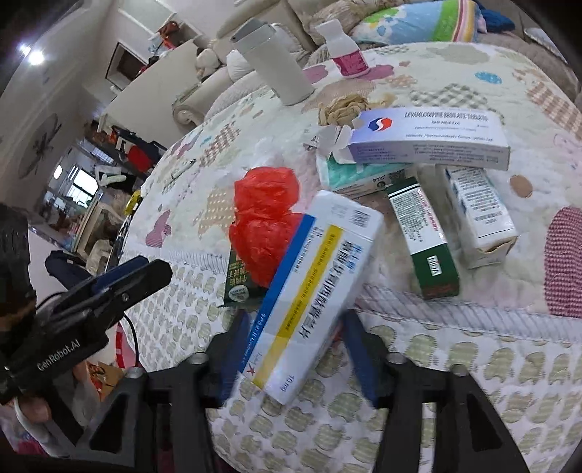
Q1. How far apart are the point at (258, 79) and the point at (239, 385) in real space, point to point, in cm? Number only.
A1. 139.6

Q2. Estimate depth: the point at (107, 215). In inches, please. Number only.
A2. 90.2

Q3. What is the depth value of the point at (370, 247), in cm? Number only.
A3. 10.5

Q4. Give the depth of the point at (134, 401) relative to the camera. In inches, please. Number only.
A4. 1.9

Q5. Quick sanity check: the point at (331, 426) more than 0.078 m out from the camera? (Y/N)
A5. Y

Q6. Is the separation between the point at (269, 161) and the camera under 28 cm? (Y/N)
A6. Y

